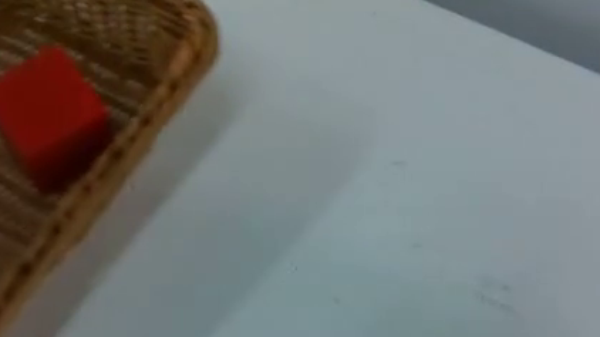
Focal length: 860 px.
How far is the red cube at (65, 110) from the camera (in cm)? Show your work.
Physical size ≈ 5.6 cm
Opposite edges: (11, 145), (95, 92)
Size in the image = √((95 − 11)² + (145 − 92)²) = 99 px
Distance from the camera = focal length × physical size / size in the image = 860 × 5.6 / 99 = 48.6 cm
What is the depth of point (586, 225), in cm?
53.8
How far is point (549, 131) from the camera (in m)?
0.58
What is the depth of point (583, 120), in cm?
58.2
